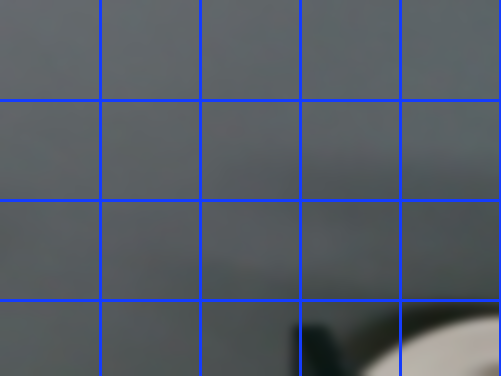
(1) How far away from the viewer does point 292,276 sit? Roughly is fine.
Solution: 418mm
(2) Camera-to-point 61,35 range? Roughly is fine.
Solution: 376mm
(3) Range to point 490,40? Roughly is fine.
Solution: 378mm
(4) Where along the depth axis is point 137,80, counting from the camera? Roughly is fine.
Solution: 384mm
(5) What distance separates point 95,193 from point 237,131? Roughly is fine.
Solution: 86mm
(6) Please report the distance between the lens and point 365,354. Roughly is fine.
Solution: 433mm
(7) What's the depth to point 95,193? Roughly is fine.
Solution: 404mm
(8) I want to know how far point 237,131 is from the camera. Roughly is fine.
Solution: 392mm
